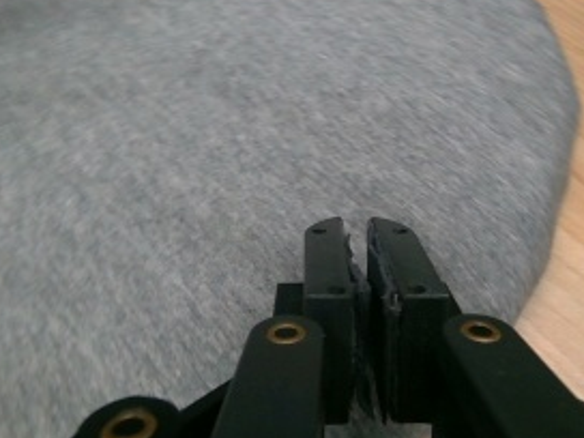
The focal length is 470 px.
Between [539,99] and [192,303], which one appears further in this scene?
[539,99]

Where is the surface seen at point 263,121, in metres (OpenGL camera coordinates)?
(-0.007, 0.024, -0.115)

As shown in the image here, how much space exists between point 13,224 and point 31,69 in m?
0.053

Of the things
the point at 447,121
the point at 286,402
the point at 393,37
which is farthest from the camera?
the point at 393,37

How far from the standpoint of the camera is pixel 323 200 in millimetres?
100

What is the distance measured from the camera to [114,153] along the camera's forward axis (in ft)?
0.359

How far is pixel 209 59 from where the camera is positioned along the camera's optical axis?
0.131 m

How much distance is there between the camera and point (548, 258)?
0.114 metres

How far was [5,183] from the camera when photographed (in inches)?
4.09

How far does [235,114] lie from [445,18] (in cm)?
8.0

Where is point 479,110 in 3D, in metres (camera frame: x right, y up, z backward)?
(0.052, 0.030, -0.125)

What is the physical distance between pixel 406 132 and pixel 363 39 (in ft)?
0.127

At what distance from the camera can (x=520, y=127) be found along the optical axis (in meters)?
0.125

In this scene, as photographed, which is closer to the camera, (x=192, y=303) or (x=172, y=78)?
(x=192, y=303)

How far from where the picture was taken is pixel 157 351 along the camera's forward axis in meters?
0.087

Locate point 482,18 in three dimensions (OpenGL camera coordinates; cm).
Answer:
(6.1, 6.5, -14.7)

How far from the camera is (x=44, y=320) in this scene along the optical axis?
0.090 meters

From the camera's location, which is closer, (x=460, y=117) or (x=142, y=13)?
(x=460, y=117)

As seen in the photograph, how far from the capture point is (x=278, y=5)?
0.146 m

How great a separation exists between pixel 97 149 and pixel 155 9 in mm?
60

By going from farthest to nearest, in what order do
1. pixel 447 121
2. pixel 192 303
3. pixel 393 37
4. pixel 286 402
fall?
pixel 393 37
pixel 447 121
pixel 192 303
pixel 286 402

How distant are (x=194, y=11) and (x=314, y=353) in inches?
4.76

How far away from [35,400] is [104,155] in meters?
0.053
